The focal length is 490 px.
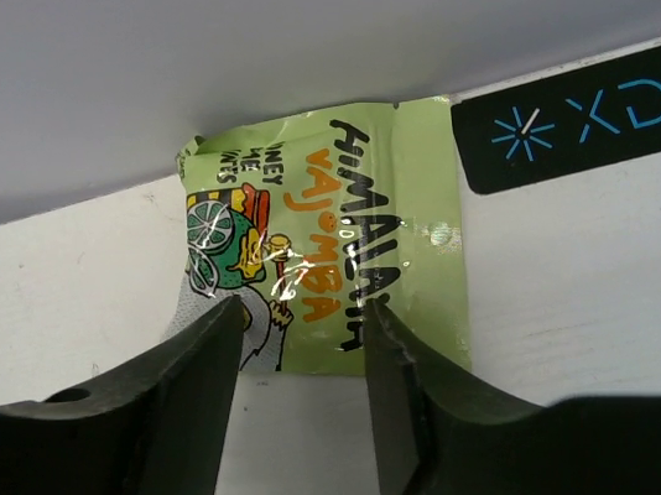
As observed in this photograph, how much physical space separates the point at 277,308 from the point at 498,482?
0.097 m

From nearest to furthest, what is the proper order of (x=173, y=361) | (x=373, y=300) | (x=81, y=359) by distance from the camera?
(x=173, y=361), (x=373, y=300), (x=81, y=359)

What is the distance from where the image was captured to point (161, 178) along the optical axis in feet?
0.582

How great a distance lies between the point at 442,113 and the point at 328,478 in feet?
0.378

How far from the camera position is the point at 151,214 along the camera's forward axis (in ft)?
0.570

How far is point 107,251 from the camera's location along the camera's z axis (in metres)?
0.174

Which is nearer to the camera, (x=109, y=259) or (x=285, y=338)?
(x=285, y=338)

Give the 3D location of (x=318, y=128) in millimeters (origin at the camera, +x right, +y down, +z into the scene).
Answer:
(-4, -36, 149)

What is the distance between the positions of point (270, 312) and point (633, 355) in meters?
0.101

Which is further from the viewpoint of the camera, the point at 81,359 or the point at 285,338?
the point at 81,359

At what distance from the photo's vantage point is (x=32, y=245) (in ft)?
0.597

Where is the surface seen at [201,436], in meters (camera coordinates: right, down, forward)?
(-0.028, 0.040, 0.102)

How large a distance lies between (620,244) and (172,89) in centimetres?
13.8

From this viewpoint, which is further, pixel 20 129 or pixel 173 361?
pixel 20 129

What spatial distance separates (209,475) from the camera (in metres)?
0.110

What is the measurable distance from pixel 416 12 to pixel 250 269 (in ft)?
0.276

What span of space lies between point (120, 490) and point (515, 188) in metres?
0.131

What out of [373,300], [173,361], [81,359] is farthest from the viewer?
[81,359]

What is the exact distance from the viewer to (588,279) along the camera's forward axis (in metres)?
0.138

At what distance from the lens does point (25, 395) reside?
0.551ft

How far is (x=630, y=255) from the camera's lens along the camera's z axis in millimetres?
138

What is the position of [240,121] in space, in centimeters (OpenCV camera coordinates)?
(-3.0, -4.2, 16.3)

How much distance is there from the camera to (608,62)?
0.499 ft
